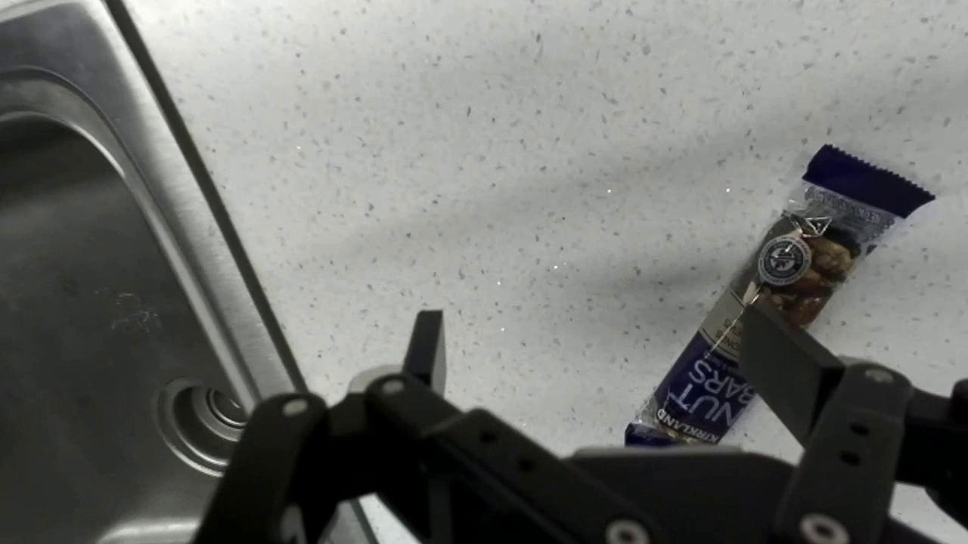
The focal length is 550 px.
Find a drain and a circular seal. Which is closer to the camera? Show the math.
Drain: pixel (203, 418), depth ≈ 55.5 cm
Circular seal: pixel (784, 254), depth ≈ 21.4 cm
Depths: 21.4 < 55.5
Closer to the camera: circular seal
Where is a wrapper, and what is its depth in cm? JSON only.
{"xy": [851, 199], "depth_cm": 20.7}
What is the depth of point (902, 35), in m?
0.194
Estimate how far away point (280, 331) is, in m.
0.297
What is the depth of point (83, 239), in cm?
45.6
